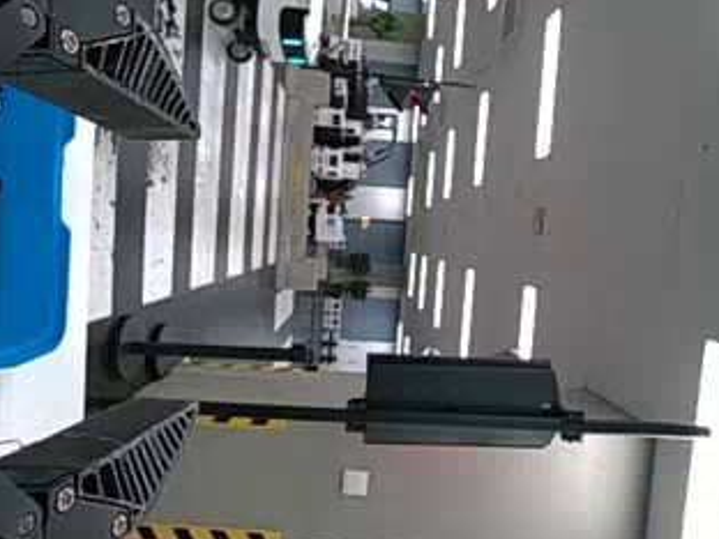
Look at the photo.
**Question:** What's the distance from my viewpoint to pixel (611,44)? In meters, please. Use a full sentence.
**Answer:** Pixel (611,44) sits 3.305 m from the camera.

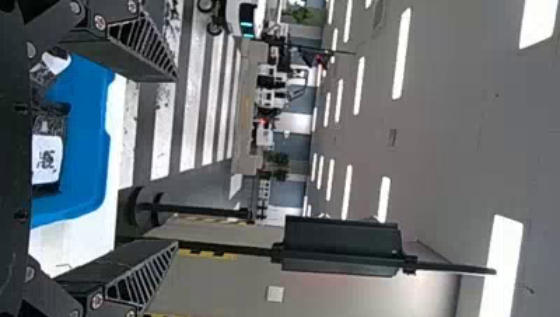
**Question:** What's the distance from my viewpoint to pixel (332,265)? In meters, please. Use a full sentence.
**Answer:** Pixel (332,265) sits 1.833 m from the camera.

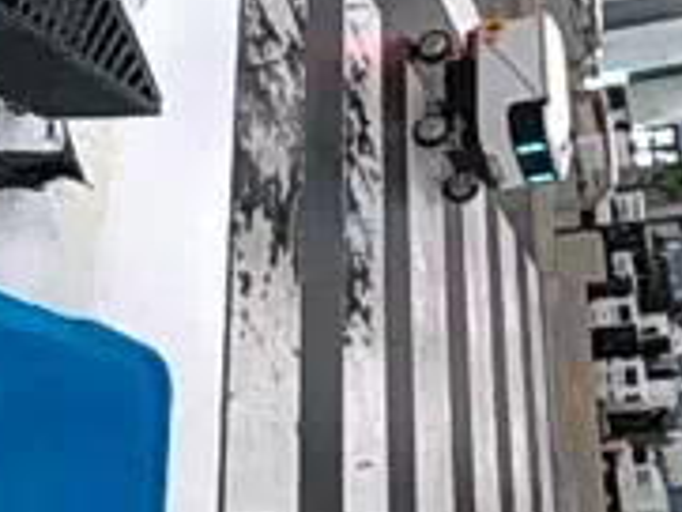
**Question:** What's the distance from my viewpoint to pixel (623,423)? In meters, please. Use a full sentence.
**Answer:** Pixel (623,423) sits 9.867 m from the camera.

